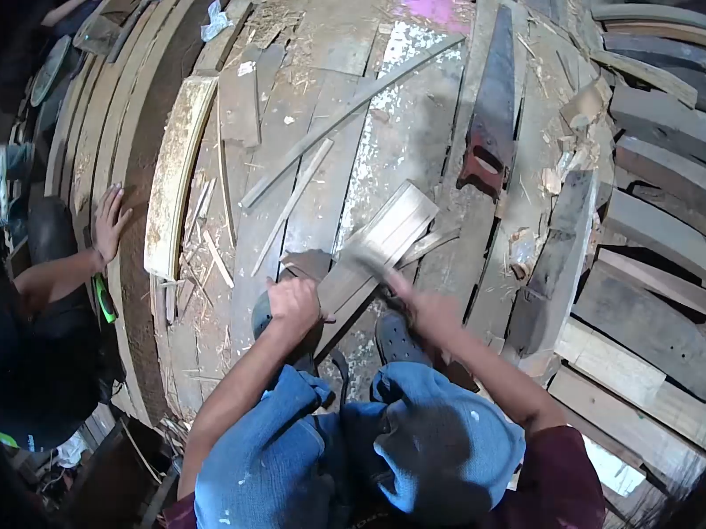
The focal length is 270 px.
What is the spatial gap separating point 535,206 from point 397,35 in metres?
0.508

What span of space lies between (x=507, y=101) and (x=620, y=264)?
479mm

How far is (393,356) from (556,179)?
0.553 metres

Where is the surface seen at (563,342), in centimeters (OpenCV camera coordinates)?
(56.3, 21.6, 54.9)

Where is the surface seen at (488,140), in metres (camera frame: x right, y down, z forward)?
(0.276, -0.259, 0.467)

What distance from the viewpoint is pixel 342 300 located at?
50.8 centimetres

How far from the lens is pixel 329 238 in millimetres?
546

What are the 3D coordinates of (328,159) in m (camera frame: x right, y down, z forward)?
(-0.051, -0.208, 0.510)

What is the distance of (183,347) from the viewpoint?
634 millimetres

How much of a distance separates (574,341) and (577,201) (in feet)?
1.233

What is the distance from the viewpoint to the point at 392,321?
0.544m

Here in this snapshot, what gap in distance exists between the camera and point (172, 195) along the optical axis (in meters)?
0.494

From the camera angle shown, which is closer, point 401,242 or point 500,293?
point 401,242

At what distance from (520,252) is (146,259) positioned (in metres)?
0.884

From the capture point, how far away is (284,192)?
524 mm

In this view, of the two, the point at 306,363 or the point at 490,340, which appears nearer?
the point at 306,363

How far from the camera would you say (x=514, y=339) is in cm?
53.5

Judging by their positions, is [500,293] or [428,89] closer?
[428,89]

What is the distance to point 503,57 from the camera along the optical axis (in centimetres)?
42.4

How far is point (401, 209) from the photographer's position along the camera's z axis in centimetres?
48.6

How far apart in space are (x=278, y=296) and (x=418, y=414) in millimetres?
288
